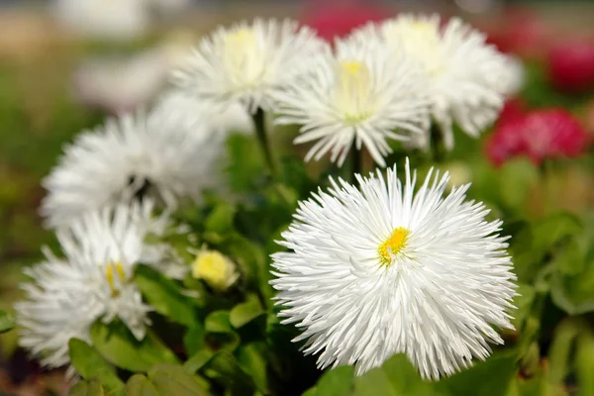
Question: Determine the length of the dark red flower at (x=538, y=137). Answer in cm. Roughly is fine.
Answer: 4

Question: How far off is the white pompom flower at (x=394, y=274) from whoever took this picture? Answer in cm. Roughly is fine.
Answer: 21

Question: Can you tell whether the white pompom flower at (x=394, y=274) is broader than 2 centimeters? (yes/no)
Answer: yes

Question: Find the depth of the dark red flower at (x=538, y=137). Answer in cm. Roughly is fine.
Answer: 38

